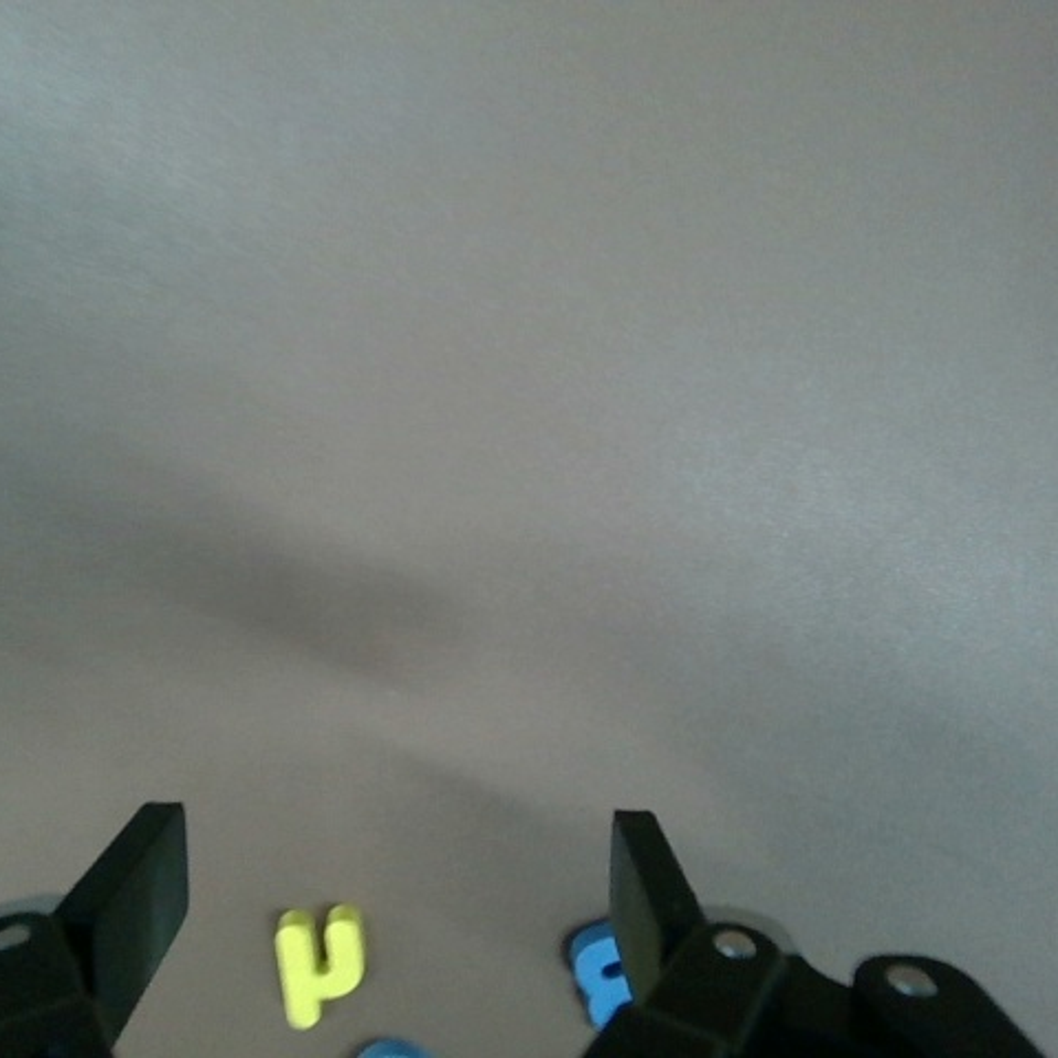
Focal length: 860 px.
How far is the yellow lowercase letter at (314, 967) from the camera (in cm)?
24.8
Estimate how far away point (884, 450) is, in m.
0.23
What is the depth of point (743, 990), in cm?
10.0
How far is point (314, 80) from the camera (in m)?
0.21
